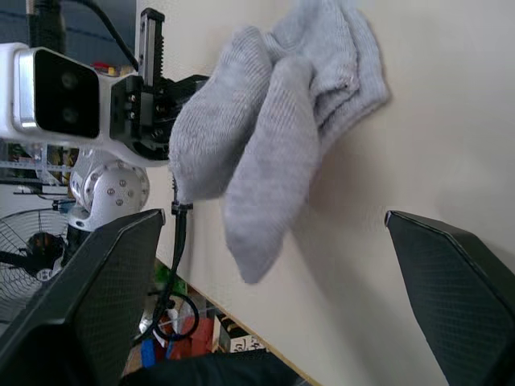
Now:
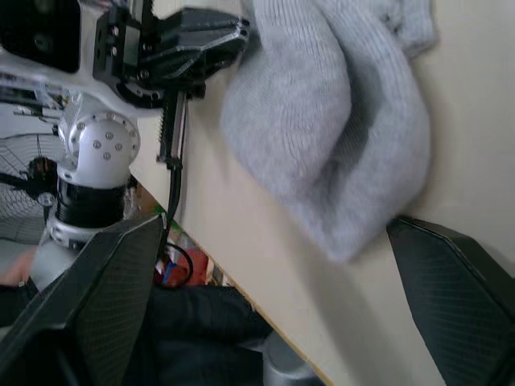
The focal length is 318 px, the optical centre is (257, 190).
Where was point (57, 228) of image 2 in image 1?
hidden
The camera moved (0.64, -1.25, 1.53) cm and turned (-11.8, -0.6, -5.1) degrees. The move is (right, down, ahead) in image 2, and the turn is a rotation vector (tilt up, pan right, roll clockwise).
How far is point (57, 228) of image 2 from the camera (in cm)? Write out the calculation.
Match in image 1: hidden, so can't triangulate
Depth ≈ 26.5 cm
